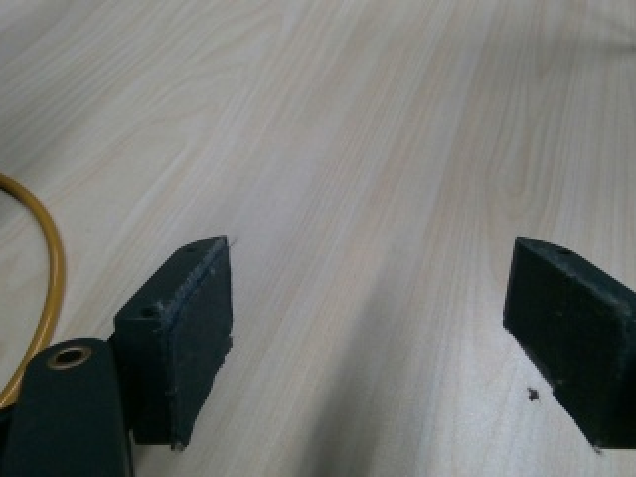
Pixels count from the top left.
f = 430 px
Taking depth into account, the point at [293, 50] and the gold stand @ [56, 269] are 7 inches apart.
In this image, the depth of the point at [565, 158] is roughly 9 inches.
The point at [311, 26] and the point at [374, 342] are 8 inches apart.
The direct distance between the point at [38, 106] and the point at [152, 106] works out to 2 inches.
The camera sees the point at [152, 106] at a depth of 9 inches.
In this image, the depth of the gold stand @ [56, 269] is roughly 7 inches.
Seen from the camera, the point at [293, 50] lies at a depth of 10 inches.
